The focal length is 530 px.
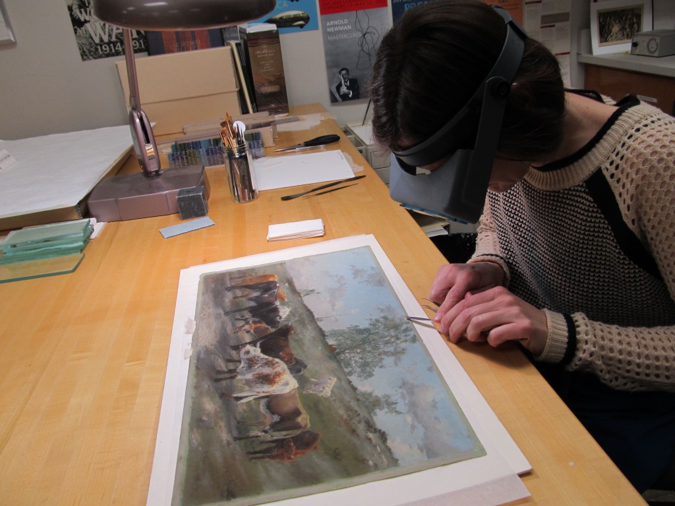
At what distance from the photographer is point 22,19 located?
1.86 meters

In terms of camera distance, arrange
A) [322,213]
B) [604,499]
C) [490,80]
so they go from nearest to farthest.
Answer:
[604,499]
[490,80]
[322,213]

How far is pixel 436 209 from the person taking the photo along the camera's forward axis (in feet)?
2.23

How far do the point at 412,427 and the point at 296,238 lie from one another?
55 centimetres

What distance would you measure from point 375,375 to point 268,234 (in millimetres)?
496

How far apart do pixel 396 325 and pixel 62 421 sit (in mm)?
437

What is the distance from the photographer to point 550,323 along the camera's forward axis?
67cm

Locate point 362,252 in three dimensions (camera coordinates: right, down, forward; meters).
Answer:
(0.04, 0.00, 0.94)

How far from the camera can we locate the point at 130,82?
1221 millimetres

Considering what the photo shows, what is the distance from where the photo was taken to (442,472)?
51 centimetres

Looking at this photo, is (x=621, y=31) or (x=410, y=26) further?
(x=621, y=31)

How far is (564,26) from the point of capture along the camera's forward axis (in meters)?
2.06

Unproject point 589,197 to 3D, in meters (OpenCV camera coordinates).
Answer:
(0.35, -0.08, 0.74)

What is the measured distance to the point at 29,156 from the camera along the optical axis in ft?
5.21

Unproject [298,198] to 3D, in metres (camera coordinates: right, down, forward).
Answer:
(-0.09, -0.13, 1.25)

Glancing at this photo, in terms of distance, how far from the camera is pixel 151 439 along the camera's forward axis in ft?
1.98

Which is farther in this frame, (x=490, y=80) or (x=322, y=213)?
(x=322, y=213)

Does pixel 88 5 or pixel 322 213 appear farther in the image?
pixel 88 5

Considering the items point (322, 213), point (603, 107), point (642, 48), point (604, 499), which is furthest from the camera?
point (642, 48)

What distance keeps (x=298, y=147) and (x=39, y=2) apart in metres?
1.09

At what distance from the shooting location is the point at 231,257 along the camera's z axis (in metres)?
1.00

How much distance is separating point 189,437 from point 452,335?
1.12 feet

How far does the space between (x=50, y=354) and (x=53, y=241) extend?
1.35 feet
